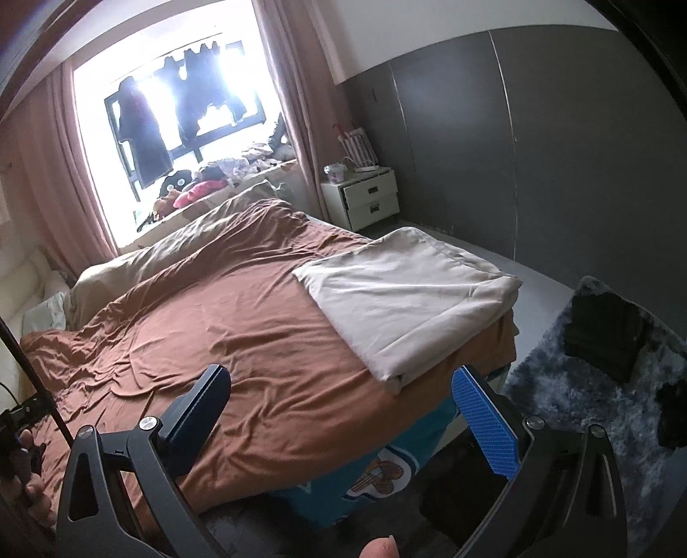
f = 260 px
i need the depth for point (504, 165) -> approx. 99.0 cm
is point (480, 134) behind point (320, 147) depth-wise -> no
Which is further into the scene, point (519, 246) or point (532, 166)? -> point (519, 246)
Depth of point (466, 165) from the viewer? -> approx. 119.0 cm
If I'm looking through this camera, how far away is point (465, 131)? -> approx. 107.4 cm
What's the distance between point (480, 134) and point (532, 166)? -> approx. 30.0 cm
